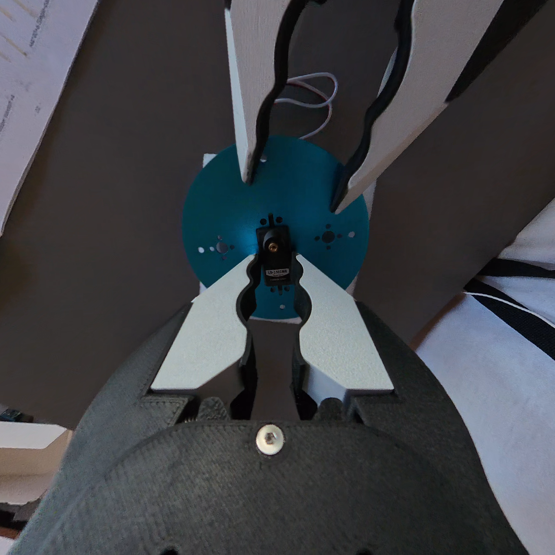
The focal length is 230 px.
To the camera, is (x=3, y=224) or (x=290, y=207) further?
(x=3, y=224)

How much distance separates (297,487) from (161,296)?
19.4cm

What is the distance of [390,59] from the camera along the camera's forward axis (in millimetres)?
141

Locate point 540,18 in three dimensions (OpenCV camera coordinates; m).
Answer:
(0.150, -0.148, 0.133)

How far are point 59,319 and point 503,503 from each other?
1.188 feet

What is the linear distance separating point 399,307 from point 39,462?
1.409 meters

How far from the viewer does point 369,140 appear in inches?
3.90

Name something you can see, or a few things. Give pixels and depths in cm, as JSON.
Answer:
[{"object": "blue round disc", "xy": [228, 210], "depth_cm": 14.4}, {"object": "black servo", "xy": [275, 270], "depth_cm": 15.0}]

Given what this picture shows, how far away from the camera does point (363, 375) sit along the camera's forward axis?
0.067m

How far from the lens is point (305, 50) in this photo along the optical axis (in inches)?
5.54

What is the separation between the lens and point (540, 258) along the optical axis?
156 millimetres

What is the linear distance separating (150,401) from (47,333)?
247 millimetres

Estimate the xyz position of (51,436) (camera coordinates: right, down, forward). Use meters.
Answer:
(-0.762, 0.537, 0.785)

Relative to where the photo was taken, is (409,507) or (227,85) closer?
(409,507)

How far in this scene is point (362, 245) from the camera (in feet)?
0.492

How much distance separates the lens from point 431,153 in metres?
0.160

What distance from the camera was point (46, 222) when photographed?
0.599 feet

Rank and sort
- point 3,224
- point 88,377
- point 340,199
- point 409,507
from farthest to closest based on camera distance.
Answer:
point 88,377 > point 3,224 > point 340,199 > point 409,507
